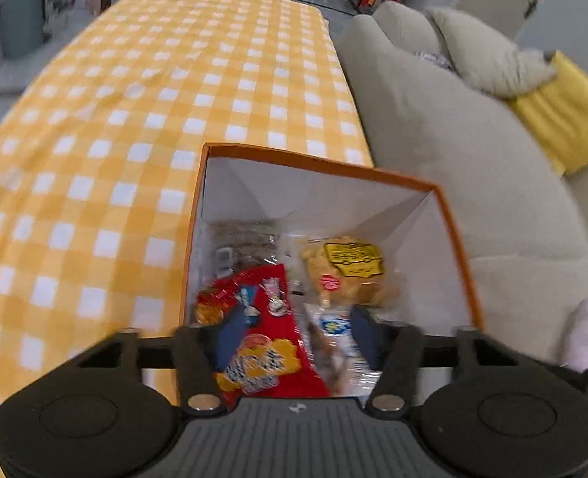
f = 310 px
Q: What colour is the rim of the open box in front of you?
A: Orange-brown
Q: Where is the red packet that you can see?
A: The red packet is inside the open box, next to other packets.
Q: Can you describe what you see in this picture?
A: An open box holding several packaged snacks sits on a checked tablecloth beside a light-coloured sofa, with your black gripper in the foreground.
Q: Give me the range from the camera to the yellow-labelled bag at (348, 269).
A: Roughly 277 mm
